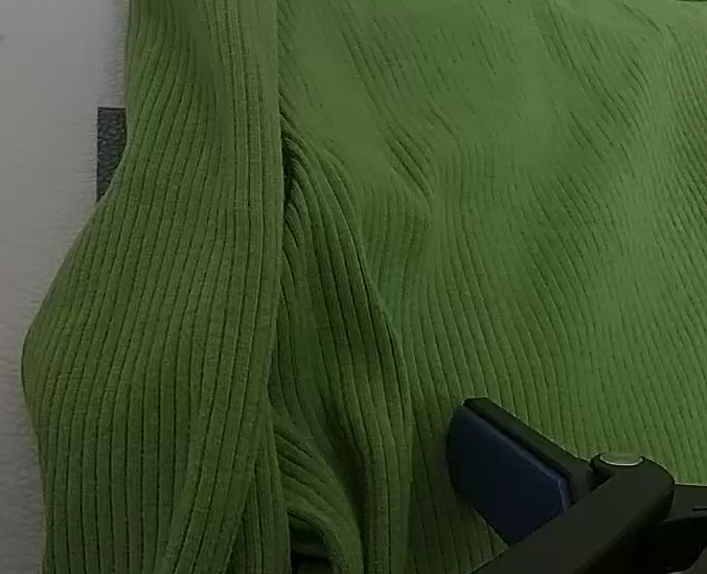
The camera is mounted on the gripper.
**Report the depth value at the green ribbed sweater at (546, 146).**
20.7 cm

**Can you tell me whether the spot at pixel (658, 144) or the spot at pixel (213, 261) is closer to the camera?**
the spot at pixel (213, 261)

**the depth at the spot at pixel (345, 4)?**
22.5 cm

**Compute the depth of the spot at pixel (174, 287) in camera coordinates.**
13.8 cm

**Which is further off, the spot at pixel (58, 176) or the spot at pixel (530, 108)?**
the spot at pixel (530, 108)

